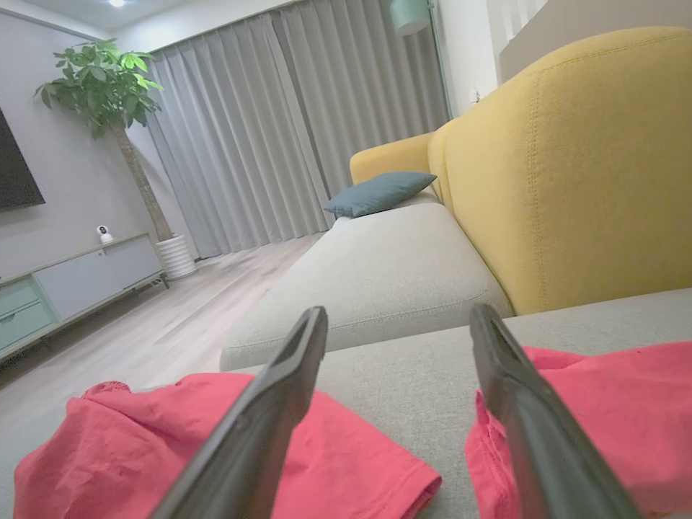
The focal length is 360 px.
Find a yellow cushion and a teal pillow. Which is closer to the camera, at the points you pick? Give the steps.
Yellow cushion: pixel (593, 153), depth ≈ 45.2 cm
Teal pillow: pixel (395, 186), depth ≈ 172.1 cm
Compare the depths: 45.2 < 172.1
Answer: yellow cushion
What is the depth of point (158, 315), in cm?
225.9
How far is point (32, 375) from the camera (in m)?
1.772
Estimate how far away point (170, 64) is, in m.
3.327
